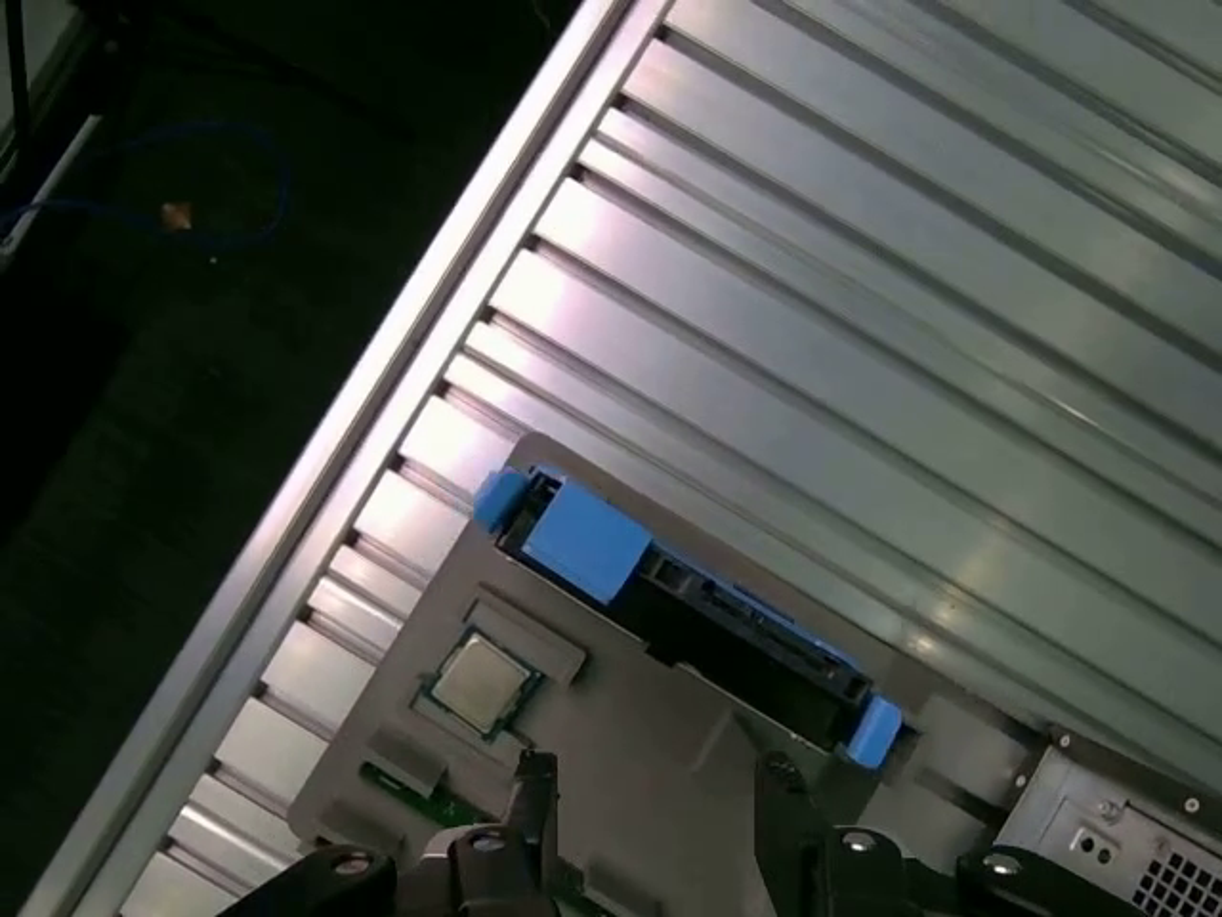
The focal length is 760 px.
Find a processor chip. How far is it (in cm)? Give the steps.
Position in the image: (482, 682)
Edge pixels: (446, 661), (516, 708)
Apparent size = sqrt((516 - 446)**2 + (708 - 661)**2) = 84 px
Real size ~ 3.6 cm
Distance from the camera = focal length * real size / apparent size = 760 * 3.6 / 84 = 32.6 cm
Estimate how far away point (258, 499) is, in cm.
115.5
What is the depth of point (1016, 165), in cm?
35.6
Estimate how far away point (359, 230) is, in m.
1.172
